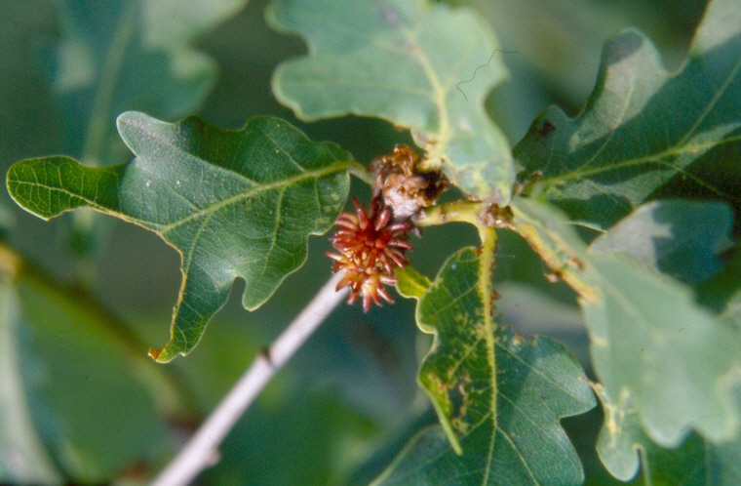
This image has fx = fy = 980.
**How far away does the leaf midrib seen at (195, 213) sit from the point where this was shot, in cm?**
17.4 centimeters.

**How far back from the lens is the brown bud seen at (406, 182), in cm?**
17.2 centimeters.

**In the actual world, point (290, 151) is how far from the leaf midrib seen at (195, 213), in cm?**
2.0 centimeters.

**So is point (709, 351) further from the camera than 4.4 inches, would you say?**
Yes.

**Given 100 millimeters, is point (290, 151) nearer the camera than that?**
No.

